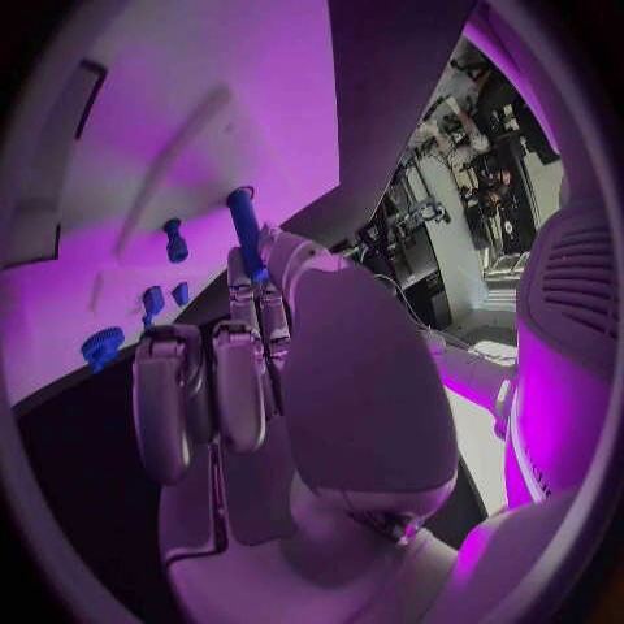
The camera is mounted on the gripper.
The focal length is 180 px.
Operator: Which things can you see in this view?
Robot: I can see a robotic hand, several blue parts including a gear, a pale surface lit in purple, part of a robot's body, and a cluttered room in the background.
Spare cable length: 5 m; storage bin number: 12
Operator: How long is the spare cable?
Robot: The spare cable is 5 m long.
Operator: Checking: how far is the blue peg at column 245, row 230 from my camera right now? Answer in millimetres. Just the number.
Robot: 111
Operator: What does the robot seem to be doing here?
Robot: It seems to be gripping a blue cylindrical piece with its fingers at a pale work surface.
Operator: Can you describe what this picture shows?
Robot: A robotic hand reaches toward a blue cylindrical piece on a pale, purple-lit surface with other blue parts nearby, while a cluttered room is visible behind it.
